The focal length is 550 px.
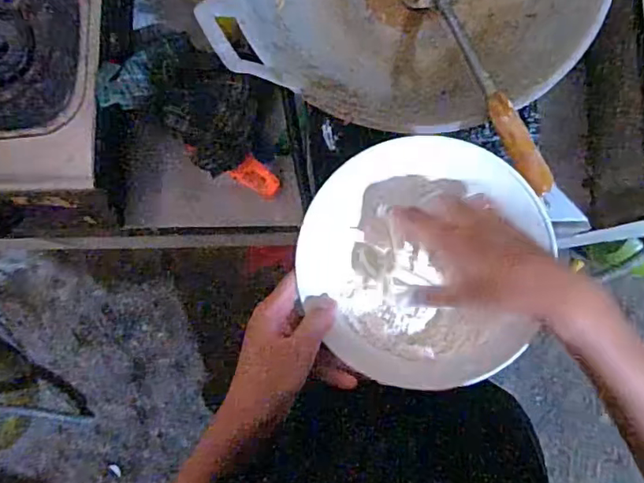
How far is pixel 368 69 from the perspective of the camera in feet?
2.00

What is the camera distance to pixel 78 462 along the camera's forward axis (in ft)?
4.39

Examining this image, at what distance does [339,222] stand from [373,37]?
296 millimetres

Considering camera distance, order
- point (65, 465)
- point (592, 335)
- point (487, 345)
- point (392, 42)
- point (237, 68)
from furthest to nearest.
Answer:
point (65, 465) → point (392, 42) → point (237, 68) → point (487, 345) → point (592, 335)

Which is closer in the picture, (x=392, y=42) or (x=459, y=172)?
(x=459, y=172)

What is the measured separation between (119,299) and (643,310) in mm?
1258

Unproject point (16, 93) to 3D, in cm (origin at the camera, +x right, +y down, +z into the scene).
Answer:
(-37.9, -18.4, 68.1)

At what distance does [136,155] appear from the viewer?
28.49 inches

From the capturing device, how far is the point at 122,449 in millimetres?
1319

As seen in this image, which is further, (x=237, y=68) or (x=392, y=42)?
(x=392, y=42)

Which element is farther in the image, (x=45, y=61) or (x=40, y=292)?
(x=40, y=292)

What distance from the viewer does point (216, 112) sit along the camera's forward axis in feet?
2.40

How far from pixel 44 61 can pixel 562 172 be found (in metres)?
0.70

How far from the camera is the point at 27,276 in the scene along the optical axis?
136.9cm

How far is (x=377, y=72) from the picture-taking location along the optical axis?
61.1cm

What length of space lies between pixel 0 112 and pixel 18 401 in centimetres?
87.3

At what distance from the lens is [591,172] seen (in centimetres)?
74.3

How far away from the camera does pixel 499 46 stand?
0.60 metres

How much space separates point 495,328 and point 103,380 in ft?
3.81

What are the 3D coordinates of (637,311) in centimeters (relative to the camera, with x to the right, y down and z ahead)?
(74.1, 16.5, 128.6)

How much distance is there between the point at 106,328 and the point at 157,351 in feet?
0.45

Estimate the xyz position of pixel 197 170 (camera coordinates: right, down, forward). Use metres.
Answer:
(-0.170, -0.097, 0.752)

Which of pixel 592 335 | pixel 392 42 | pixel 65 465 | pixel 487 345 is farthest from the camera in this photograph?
pixel 65 465
